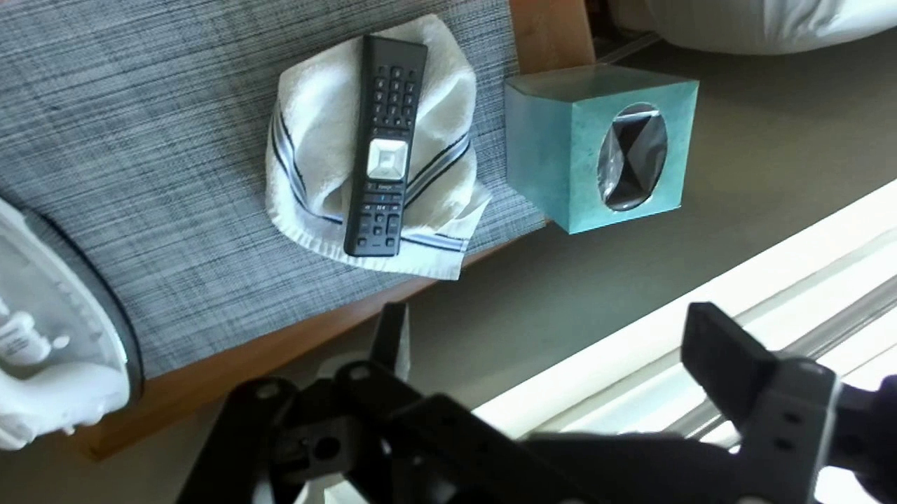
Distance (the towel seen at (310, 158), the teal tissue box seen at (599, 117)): 0.243 metres
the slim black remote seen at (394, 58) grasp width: 0.045 metres
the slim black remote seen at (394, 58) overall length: 0.188 metres
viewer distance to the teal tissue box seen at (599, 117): 0.392 metres
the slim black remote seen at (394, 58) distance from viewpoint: 0.411 metres
